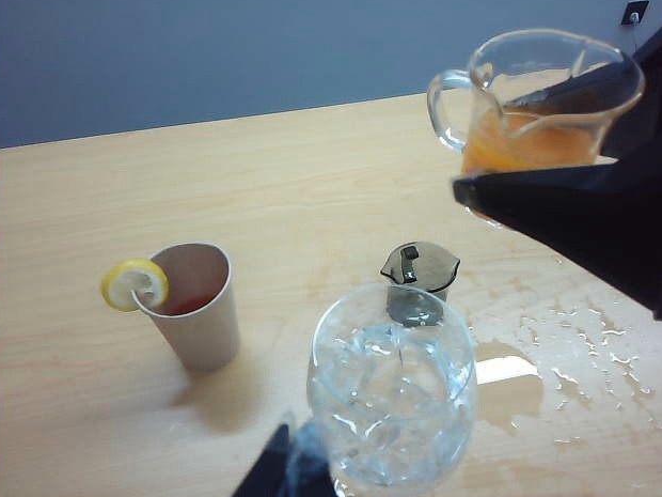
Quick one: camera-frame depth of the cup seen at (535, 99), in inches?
7.4
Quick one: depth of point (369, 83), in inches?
72.2
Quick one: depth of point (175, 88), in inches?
69.6
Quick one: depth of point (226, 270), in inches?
15.1
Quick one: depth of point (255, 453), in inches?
14.5
